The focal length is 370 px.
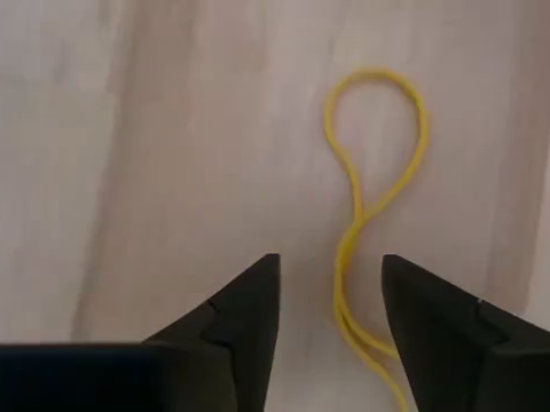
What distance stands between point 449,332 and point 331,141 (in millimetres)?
69

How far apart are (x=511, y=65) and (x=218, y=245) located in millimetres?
111

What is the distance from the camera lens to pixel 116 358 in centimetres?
3.6

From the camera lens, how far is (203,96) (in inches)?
4.77

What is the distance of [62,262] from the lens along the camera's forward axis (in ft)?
0.398

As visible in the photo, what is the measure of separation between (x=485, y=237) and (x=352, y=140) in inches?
2.04

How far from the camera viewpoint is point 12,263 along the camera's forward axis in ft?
0.401

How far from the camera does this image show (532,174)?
11.2cm

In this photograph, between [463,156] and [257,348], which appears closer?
[257,348]

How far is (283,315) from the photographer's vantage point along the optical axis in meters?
0.115

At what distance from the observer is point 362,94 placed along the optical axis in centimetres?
11.7

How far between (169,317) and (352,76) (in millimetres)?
96

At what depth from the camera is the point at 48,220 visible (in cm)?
12.2

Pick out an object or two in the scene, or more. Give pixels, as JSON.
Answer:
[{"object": "yellow rubber band", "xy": [375, 172]}]

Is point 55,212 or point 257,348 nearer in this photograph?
point 257,348

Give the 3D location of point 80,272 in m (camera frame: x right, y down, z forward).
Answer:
(-0.061, 0.021, 0.121)

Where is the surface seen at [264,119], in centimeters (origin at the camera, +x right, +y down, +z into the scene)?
(-0.3, -2.8, 11.9)
